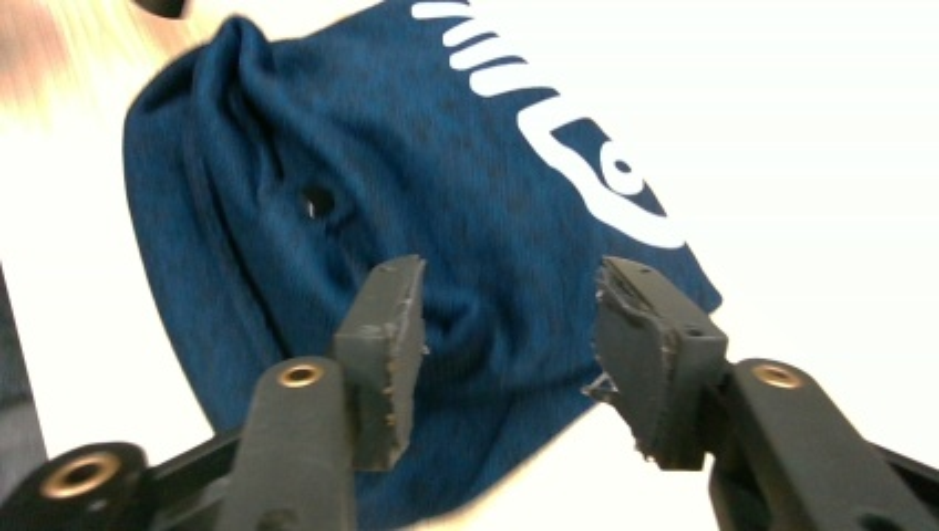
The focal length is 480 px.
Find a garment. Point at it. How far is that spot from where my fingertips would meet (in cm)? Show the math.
Where the fingertips would meet: pixel (506, 293), depth ≈ 11.2 cm
Garment: pixel (379, 125), depth ≈ 17.3 cm
Ahead = object depth - fingertip depth = 17.3 - 11.2 = 6.1 cm
Right of the fingertips ≈ -4.1 cm
Down from the fingertips ≈ -5.7 cm
Straight-line distance = √(ahead² + right² + down²) = √(6.1² + (-4.1)² + (-5.7)²) = 9.3 cm
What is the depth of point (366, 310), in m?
0.080
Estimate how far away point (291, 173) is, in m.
0.175
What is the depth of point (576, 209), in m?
0.170
